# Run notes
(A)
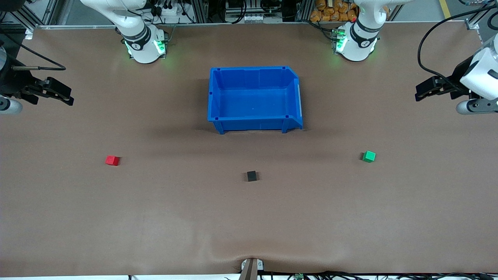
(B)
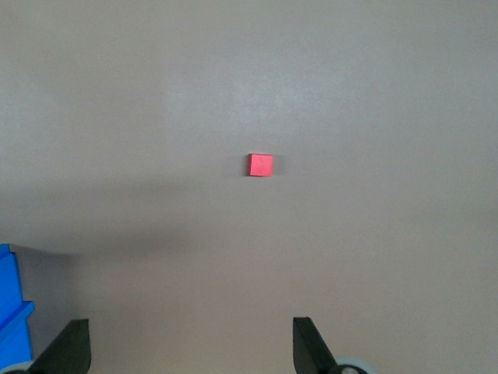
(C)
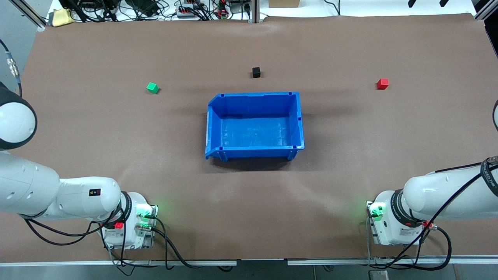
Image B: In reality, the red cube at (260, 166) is four centimetres wide.
